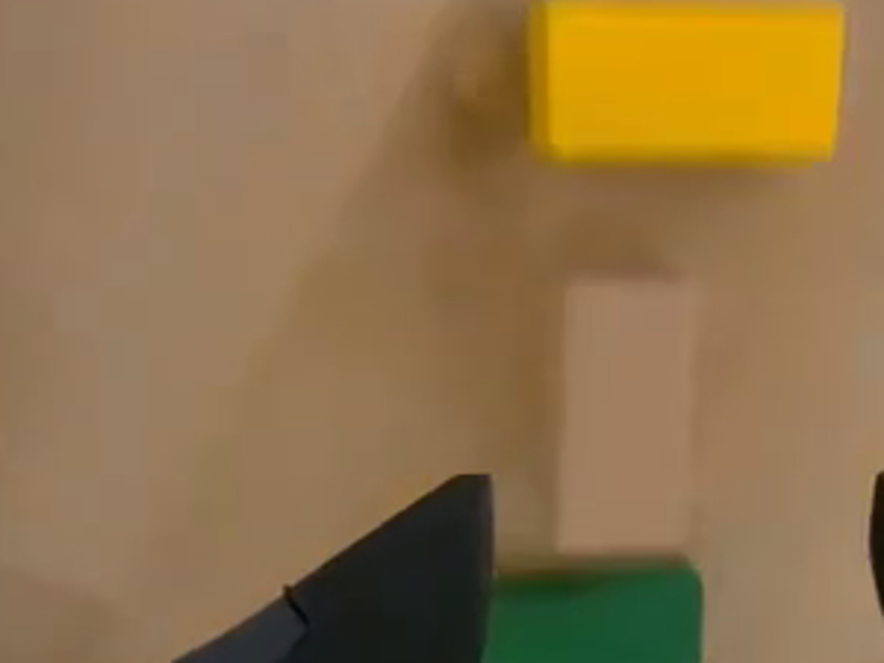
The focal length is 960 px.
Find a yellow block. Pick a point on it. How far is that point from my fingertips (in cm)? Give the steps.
Where the fingertips would meet: pixel (668, 520), depth ≈ 11.0 cm
Yellow block: pixel (685, 81), depth ≈ 20.3 cm
Ahead = object depth − fingertip depth = 20.3 − 11.0 = 9.3 cm
Right of the fingertips ≈ 1.2 cm
Down from the fingertips ≈ -7.7 cm
Distance = √(ahead² + right² + down²) = √(9.3² + 1.2² + (-7.7)²) = 12.1 cm
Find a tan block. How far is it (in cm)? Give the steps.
Position in the image: (635, 316)
Opposite edges: (621, 555), (633, 281)
Size in the image = √((633 − 621)² + (555 − 281)²) = 274 px
Real size ≈ 7.5 cm
Depth = focal length × real size ÷ size in the image = 960 × 7.5 ÷ 274 = 26.3 cm
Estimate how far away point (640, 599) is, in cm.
26.1
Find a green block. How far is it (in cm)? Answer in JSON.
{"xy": [593, 626], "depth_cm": 25.9}
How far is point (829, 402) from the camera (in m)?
0.27
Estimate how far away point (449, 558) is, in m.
0.09
